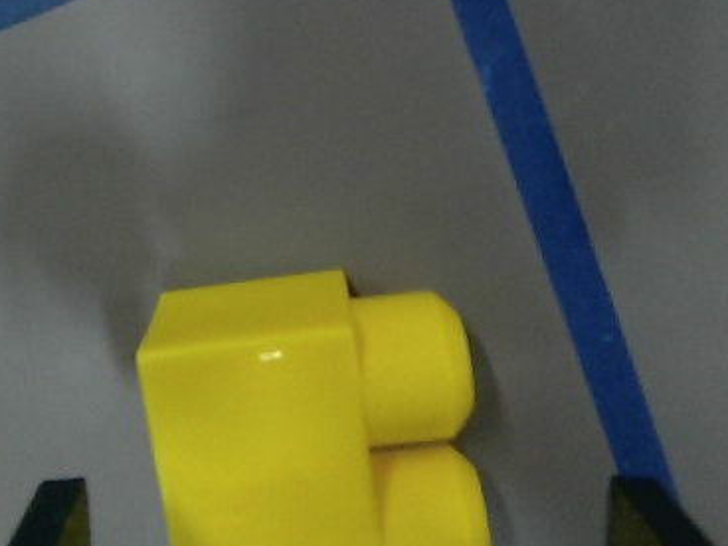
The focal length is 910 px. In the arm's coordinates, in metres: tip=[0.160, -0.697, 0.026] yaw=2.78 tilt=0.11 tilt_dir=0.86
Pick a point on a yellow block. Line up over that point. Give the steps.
Yellow block: pixel (277, 483)
Going straight down, the gripper lands at: (353, 495)
Offset right in the image ≈ -0.013 m
Offset up in the image ≈ 0.005 m
Image right, in the arm's axes = (cos(yaw), sin(yaw)) = (cos(2.78), sin(2.78)) = (-0.935, 0.354)
Image up, in the arm's axes = (-sin(yaw), cos(yaw)) = (-0.354, -0.935)
Move = offset right × image right + offset up × image up = -0.013 × (-0.935, 0.354) + 0.005 × (-0.354, -0.935) = (0.010, -0.009) m
Goal = tip + move = (0.160, -0.697) + (0.010, -0.009) = (0.170, -0.706) m
Length of the move = √(0.010² + (-0.009)²) = 0.013 m
Lined up to begin with (within 0.02 m)? 0.013 < 0.02, so yes
